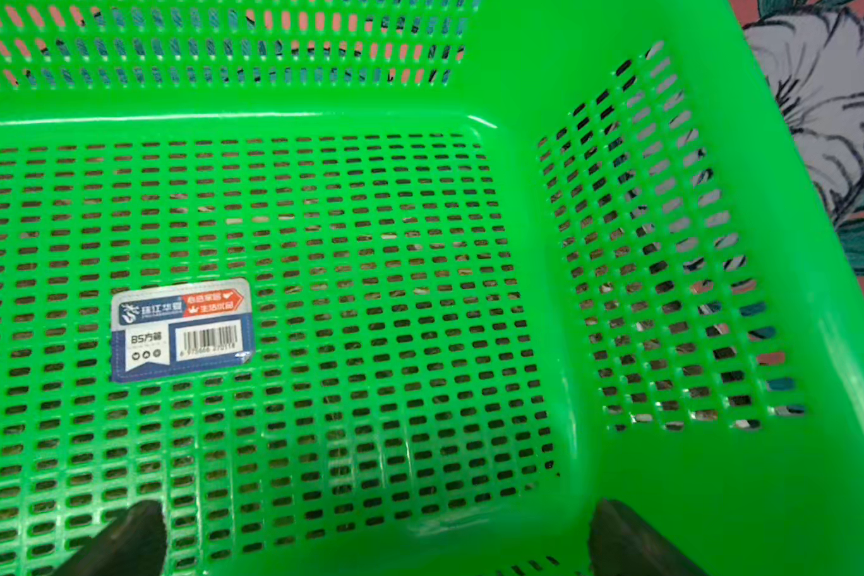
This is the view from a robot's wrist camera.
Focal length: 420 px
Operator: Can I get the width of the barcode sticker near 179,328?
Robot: 40 millimetres
